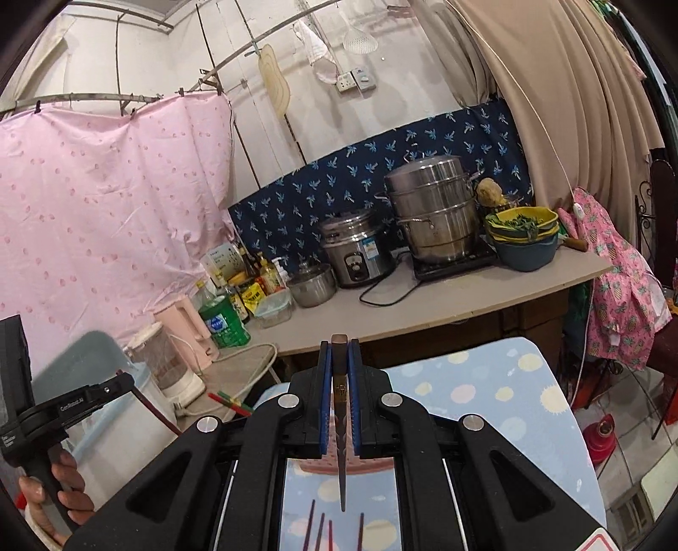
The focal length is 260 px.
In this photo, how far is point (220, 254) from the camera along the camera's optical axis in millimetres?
1183

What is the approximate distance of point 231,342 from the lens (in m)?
0.845

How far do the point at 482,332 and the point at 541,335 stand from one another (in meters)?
0.244

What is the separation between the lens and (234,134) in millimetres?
1172

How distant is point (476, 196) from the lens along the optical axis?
808mm

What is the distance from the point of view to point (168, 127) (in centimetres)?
83.8

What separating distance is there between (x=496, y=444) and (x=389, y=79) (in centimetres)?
135.0

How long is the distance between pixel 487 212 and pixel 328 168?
683mm

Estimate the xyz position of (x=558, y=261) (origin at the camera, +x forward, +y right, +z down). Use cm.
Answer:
(59.4, 66.3, -7.2)

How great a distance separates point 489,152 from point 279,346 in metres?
1.090

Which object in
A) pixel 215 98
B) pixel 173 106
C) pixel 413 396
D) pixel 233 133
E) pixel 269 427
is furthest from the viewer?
pixel 233 133

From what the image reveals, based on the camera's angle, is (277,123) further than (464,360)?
Yes

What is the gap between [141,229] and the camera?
0.750 meters

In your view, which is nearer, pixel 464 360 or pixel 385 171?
pixel 464 360

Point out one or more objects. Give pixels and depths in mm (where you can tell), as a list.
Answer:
- basket (373, 466): 341 mm
- brown chopstick (340, 424)
- steamer pot (433, 217): 717 mm
- counter (466, 305): 619 mm

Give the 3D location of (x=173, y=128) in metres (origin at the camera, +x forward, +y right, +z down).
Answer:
(0.856, -0.759, -0.713)

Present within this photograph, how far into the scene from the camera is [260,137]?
1164 millimetres

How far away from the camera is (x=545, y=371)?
35.8 centimetres
